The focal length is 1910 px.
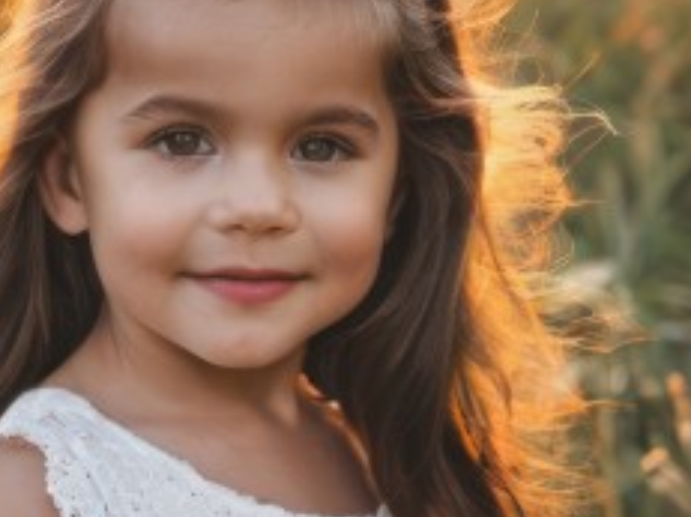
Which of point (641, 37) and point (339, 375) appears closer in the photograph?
point (339, 375)

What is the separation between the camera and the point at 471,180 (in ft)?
6.94

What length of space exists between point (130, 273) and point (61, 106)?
0.19 meters

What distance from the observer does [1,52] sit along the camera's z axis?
2.00m

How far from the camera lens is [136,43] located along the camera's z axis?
1842 mm

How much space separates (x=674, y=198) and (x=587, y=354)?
1.08 m

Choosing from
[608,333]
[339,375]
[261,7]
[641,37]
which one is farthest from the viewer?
[641,37]

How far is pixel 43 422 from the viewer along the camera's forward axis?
1851mm

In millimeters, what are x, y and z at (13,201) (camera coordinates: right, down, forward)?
(-348, -60, 1985)

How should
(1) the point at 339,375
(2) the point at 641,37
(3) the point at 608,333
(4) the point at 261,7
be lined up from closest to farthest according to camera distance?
(4) the point at 261,7 → (1) the point at 339,375 → (3) the point at 608,333 → (2) the point at 641,37

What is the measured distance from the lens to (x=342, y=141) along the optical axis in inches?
75.1

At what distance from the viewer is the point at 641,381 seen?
3265 mm

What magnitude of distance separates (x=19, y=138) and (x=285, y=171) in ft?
0.97

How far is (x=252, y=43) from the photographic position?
1.81 metres

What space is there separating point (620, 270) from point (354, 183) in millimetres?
2003

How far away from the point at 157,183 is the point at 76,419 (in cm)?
25

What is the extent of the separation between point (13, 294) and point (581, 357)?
5.22 ft

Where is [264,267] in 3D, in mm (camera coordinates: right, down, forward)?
(-77, 9, 1818)

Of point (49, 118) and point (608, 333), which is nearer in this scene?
point (49, 118)

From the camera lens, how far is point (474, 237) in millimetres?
2194

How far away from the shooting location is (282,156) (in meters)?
1.84

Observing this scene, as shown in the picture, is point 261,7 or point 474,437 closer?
point 261,7

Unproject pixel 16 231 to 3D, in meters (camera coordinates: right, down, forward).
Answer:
(-0.35, -0.03, 2.03)
